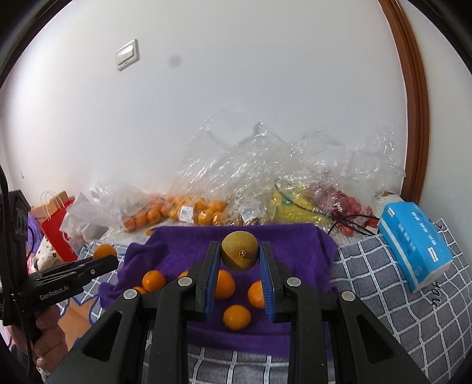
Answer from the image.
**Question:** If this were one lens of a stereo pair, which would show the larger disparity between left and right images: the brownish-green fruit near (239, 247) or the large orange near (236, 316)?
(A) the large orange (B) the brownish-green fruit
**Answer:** (B)

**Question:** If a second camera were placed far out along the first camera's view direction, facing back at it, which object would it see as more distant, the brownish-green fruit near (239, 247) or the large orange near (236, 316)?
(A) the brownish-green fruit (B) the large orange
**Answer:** (A)

